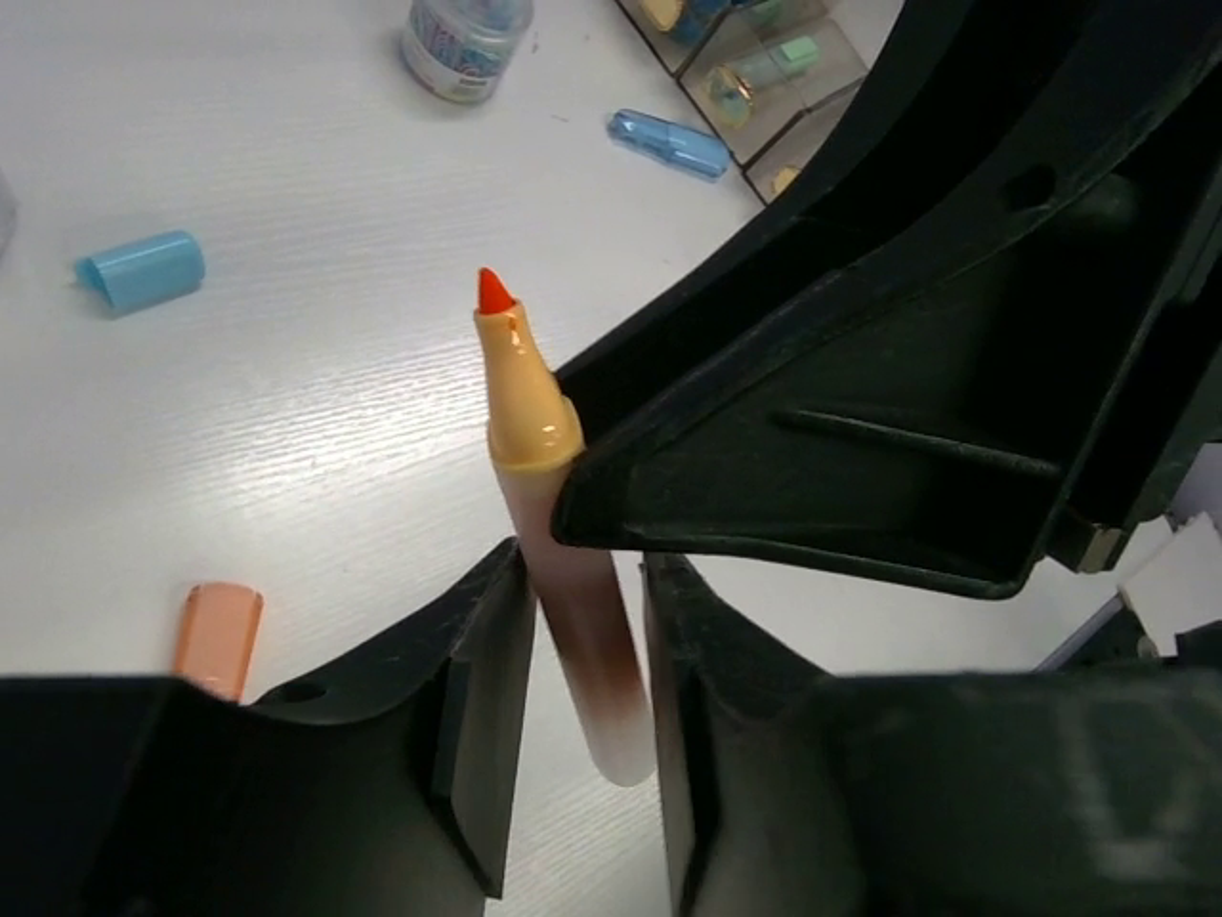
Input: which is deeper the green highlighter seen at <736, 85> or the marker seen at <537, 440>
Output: green highlighter
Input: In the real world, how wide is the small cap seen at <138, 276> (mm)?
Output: 25
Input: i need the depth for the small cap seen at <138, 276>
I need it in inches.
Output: 11.7
